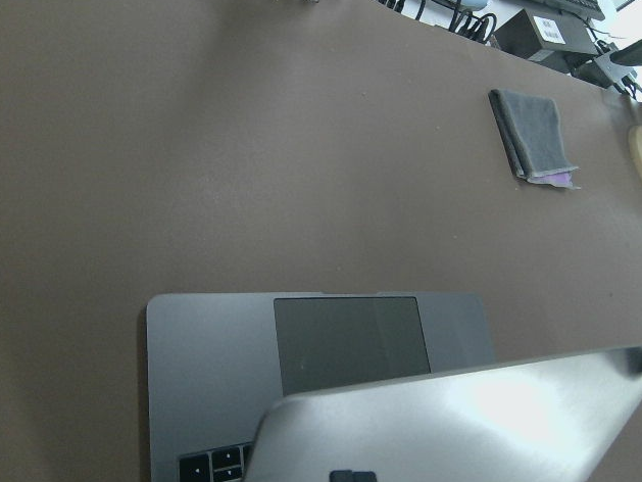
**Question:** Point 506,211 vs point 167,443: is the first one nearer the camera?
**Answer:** No.

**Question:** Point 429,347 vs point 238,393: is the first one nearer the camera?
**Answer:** No.

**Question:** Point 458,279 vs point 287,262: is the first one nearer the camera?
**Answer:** No.

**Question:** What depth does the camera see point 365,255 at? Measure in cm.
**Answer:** 39.8

